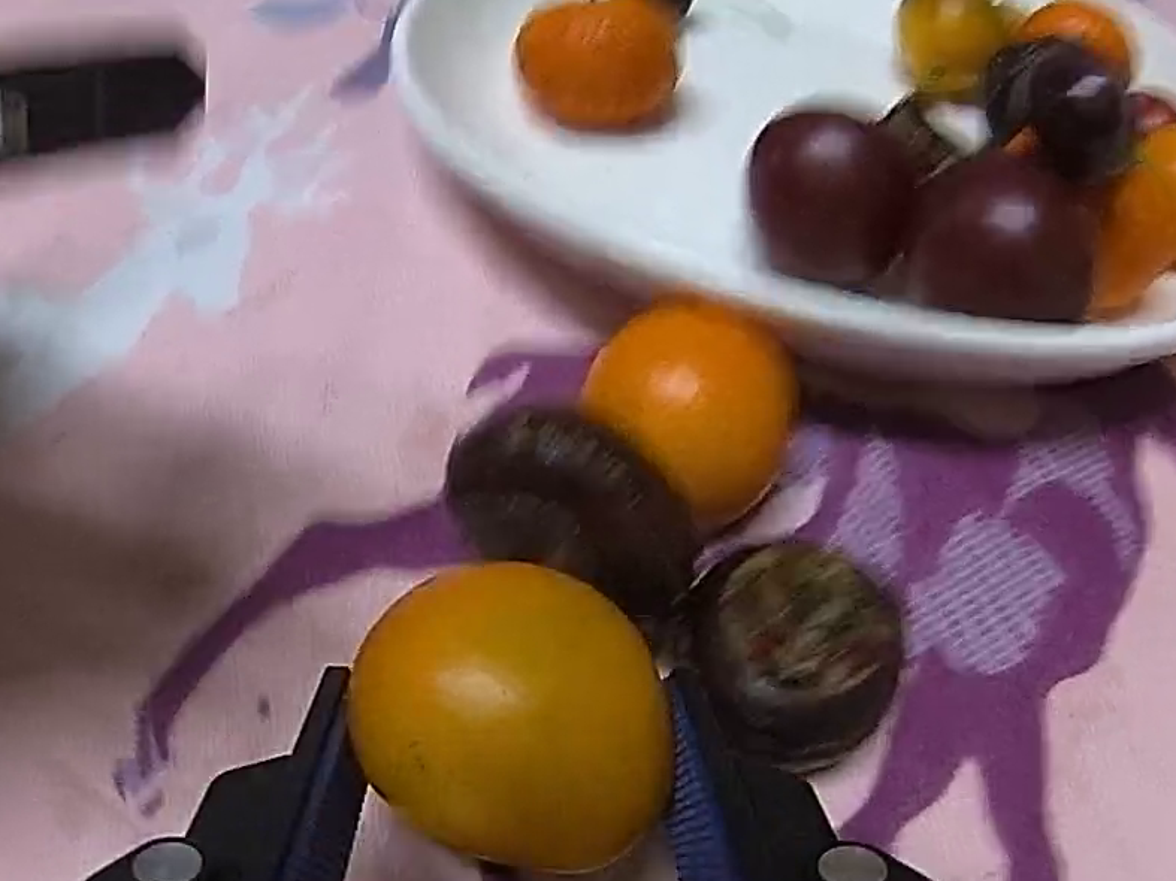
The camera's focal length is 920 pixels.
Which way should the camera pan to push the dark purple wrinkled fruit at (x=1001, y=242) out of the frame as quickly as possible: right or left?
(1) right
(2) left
2
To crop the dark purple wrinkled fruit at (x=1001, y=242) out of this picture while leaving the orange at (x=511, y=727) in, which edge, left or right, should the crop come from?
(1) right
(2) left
1
